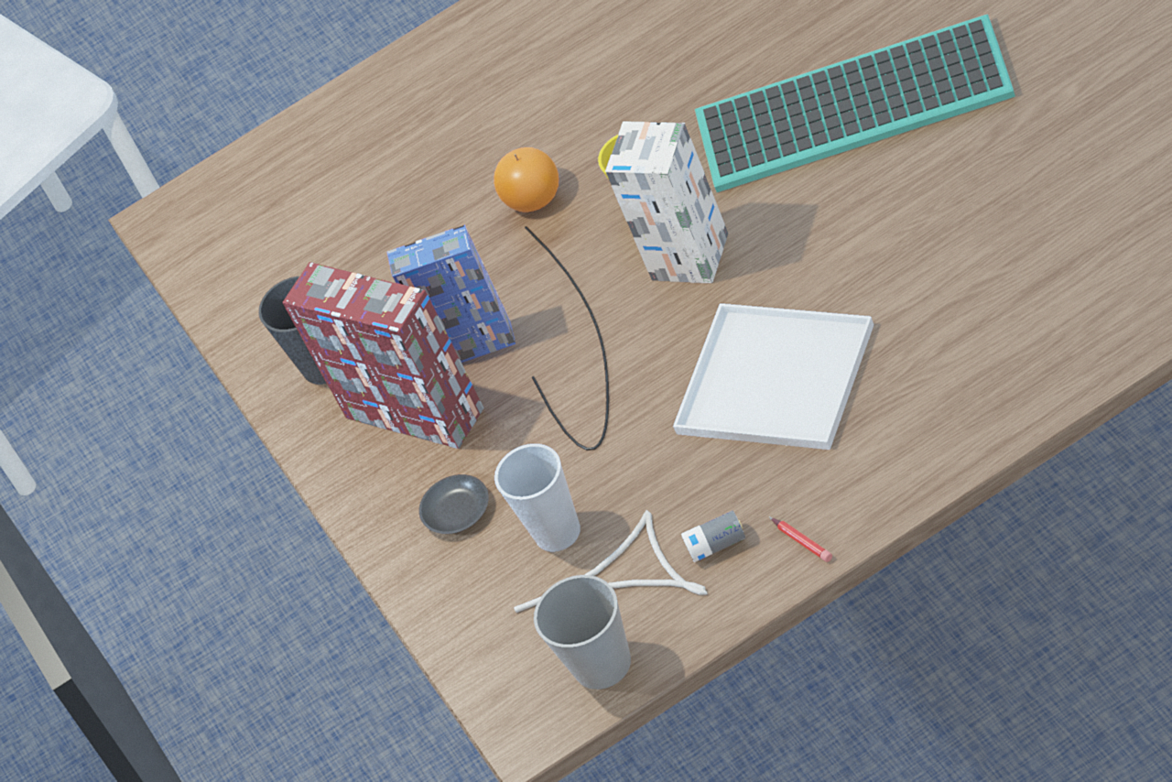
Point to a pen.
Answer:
(802, 539)

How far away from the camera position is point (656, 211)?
13.773 ft

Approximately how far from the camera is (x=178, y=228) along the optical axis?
4.579 metres

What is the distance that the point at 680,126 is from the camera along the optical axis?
4.174m

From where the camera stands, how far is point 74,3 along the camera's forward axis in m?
6.006

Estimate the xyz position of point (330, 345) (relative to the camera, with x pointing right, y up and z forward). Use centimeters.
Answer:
(-28.2, 5.0, 418.2)

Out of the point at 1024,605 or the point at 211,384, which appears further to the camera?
the point at 211,384

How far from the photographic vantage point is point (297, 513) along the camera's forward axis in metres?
5.217

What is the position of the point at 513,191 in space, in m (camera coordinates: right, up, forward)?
(-0.084, 0.230, 4.384)

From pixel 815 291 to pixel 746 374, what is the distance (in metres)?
0.132

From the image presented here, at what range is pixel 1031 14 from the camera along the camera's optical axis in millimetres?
4396

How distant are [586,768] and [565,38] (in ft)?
3.063

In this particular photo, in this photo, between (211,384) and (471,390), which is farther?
(211,384)

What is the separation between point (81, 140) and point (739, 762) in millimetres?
1251

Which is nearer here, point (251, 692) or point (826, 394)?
point (826, 394)

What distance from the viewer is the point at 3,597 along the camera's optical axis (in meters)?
3.574

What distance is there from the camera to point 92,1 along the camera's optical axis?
599.6cm

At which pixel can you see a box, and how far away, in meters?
(667,201), 4.179 meters

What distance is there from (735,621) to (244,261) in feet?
2.858
